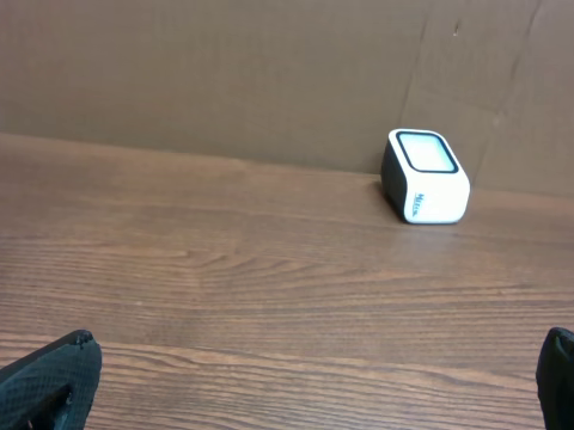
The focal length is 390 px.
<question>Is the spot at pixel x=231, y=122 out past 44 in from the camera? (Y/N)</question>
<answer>N</answer>
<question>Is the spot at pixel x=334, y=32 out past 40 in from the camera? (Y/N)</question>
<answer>N</answer>
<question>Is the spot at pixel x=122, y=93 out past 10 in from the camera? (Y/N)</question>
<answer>Y</answer>
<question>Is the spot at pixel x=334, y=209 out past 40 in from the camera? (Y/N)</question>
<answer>N</answer>
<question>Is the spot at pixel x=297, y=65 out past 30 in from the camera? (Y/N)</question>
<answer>N</answer>
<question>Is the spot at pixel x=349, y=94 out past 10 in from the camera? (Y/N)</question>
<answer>Y</answer>
